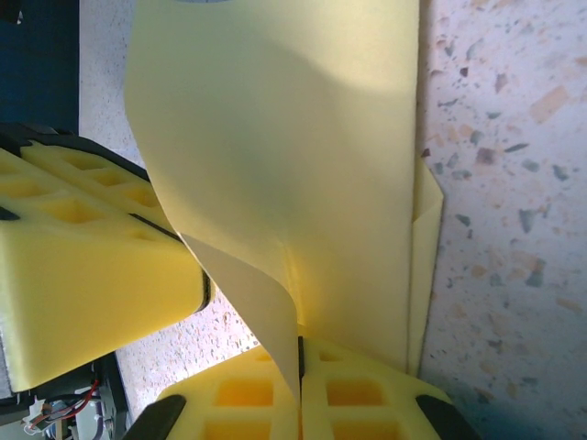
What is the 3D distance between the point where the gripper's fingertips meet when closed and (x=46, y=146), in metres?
0.09

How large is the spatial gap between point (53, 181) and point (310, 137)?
2.43 inches

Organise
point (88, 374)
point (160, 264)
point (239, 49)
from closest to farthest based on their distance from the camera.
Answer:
point (160, 264) < point (239, 49) < point (88, 374)

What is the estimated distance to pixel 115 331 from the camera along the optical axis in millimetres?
73

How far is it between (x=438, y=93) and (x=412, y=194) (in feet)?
0.07

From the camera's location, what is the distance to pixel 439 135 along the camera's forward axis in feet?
0.22

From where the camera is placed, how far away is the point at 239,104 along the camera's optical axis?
4.05 inches

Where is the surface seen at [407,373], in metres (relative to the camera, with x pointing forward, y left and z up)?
(0.076, -0.024, -0.032)

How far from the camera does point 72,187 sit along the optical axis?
86 millimetres

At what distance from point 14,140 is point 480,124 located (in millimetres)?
114

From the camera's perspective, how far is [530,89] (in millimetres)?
56

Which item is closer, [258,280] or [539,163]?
[539,163]

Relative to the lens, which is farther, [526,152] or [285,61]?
[285,61]

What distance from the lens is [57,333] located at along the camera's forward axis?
68 mm

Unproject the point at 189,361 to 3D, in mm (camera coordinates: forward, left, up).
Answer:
(189, 56, -73)

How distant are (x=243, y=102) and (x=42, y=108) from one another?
0.53 metres

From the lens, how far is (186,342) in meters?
0.19

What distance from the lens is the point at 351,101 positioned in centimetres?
7.7

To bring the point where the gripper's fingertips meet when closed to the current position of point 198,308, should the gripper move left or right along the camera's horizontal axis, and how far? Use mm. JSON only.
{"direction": "left", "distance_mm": 24}

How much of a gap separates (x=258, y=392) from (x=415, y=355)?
0.03 meters

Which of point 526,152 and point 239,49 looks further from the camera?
point 239,49

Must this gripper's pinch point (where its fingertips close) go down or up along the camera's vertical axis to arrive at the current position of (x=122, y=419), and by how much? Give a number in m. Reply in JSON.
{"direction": "down", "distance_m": 0.154}

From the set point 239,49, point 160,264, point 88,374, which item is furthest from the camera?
point 88,374

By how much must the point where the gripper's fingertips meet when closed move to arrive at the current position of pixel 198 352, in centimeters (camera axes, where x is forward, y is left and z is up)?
(8.4, 4.9, -2.9)

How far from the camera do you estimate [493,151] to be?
0.199 ft

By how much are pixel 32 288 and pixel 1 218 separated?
1.3cm

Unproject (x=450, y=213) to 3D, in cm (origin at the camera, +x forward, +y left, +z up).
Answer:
(6.7, -2.9, 0.2)
